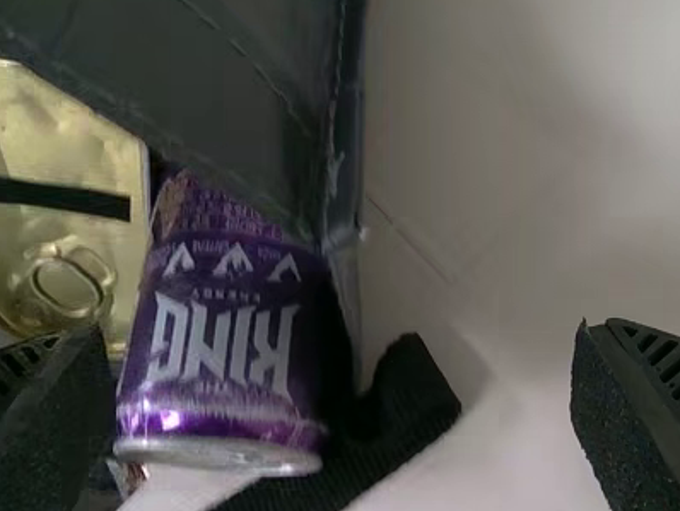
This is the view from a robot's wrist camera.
> What is the distance between the camera and the rectangular tin located at x=11, y=264? Report lengths in cm. Just the number.
21.7
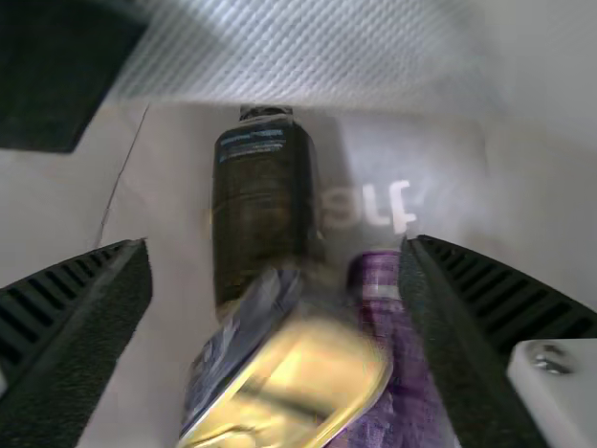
> What is the distance between the camera and pixel x=398, y=353? Report lengths in cm. Just the number.
16.6
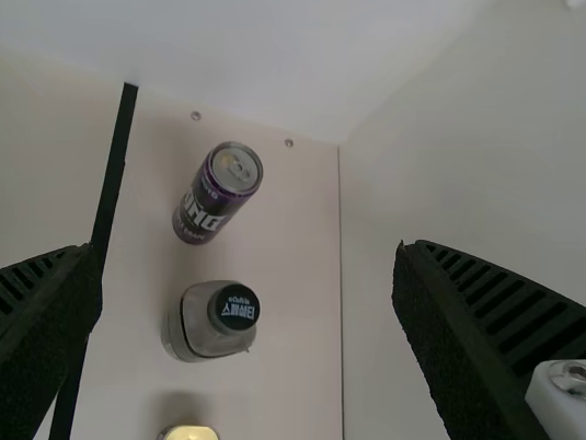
> What is the distance between the camera and the can located at x=217, y=192? Report lengths in cm. Just the number.
39.6
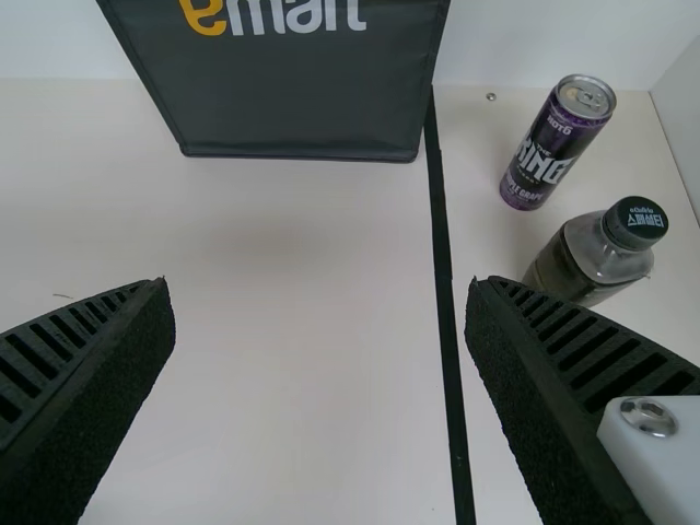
> What is the distance between the camera and pixel x=114, y=100? Report lengths in cm. Just the number.
57.2
